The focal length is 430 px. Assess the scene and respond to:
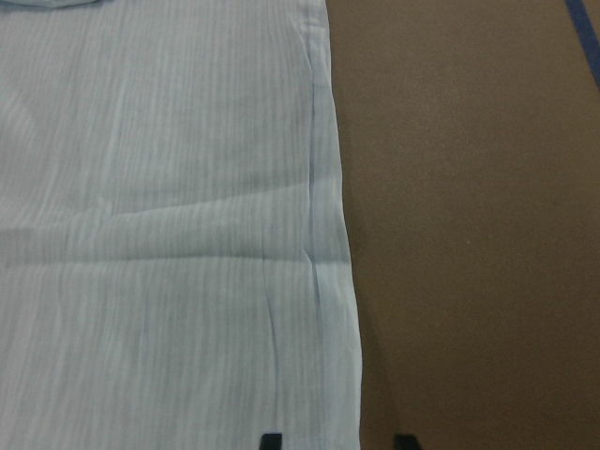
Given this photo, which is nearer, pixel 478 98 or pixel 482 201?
pixel 482 201

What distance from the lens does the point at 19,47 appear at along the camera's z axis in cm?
30.4

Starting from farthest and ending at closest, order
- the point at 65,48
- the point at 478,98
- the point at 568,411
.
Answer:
1. the point at 65,48
2. the point at 478,98
3. the point at 568,411

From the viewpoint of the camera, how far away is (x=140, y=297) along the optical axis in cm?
21.1

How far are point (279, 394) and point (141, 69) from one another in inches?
8.57

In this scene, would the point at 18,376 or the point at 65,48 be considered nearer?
the point at 18,376

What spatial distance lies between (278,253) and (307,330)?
0.040 meters

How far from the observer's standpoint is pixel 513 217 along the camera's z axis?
0.678 feet

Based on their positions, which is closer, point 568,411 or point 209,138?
point 568,411

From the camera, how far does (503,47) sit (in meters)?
0.251

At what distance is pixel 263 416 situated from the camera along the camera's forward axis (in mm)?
181

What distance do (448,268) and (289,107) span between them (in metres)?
0.126

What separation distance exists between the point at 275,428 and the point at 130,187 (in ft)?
0.483

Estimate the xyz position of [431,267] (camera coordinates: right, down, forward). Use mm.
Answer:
(60, 20, 201)

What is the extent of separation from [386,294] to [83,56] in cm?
25.4

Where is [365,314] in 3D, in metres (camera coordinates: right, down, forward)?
(0.029, 0.041, 0.196)

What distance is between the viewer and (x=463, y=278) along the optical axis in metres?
0.197

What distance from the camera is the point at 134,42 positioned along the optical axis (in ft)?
0.959

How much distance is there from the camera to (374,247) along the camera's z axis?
20.9 cm

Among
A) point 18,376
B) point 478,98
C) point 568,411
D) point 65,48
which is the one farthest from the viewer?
point 65,48

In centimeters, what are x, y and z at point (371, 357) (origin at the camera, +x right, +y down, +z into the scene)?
(3.0, 5.8, 18.7)

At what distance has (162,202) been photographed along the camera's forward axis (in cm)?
23.4

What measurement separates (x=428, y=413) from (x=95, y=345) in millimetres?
153
